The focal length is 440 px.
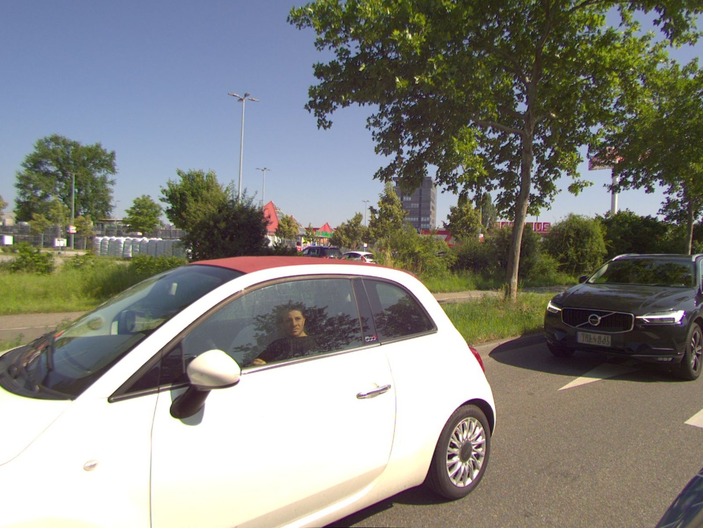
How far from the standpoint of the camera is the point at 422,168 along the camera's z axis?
1361cm

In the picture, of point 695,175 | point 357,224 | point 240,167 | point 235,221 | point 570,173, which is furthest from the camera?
point 357,224

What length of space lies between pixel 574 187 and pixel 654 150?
901 cm

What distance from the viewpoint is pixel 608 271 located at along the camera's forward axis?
739 centimetres

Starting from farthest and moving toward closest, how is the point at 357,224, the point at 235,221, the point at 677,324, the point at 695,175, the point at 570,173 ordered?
the point at 357,224
the point at 695,175
the point at 235,221
the point at 570,173
the point at 677,324

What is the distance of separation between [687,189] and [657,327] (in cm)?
1900

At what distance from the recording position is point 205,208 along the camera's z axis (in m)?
14.8

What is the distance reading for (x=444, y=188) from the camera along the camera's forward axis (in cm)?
1254

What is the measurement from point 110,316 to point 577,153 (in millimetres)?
11800

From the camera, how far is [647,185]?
22.8m

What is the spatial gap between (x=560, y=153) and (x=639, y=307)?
24.0 ft

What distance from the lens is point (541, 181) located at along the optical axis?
42.6 feet

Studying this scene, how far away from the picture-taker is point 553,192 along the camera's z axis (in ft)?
40.8

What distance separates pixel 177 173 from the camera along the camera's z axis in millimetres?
34173

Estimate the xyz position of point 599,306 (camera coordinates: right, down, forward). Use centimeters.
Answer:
(335, 54, 583)

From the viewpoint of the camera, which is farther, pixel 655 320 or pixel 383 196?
pixel 383 196

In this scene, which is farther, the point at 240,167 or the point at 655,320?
the point at 240,167

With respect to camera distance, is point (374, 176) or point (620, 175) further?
point (620, 175)

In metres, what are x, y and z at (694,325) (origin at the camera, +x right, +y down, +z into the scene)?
(4.31, 0.75, 5.41)

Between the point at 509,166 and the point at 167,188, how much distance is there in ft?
91.2

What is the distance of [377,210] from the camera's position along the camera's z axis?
1168 inches

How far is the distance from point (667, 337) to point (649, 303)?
0.43 m

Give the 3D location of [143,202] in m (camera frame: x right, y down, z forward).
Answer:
(-26.79, -7.61, 56.44)
